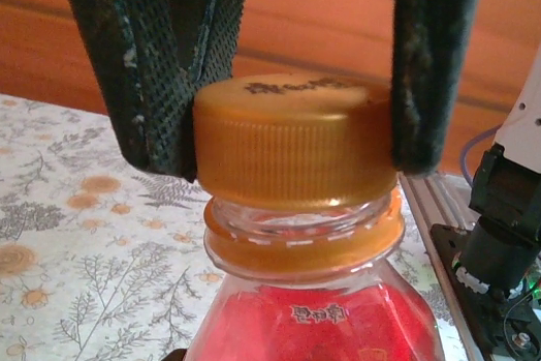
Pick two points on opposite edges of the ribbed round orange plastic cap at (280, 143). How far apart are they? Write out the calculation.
Actual size ≈ 2.5 cm
Opposite edges: (197, 150), (389, 134)
Apparent size = √((389 − 197)² + (150 − 134)²) = 193 px
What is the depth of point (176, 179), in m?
0.489
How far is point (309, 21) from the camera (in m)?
0.578
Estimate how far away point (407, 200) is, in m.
0.573
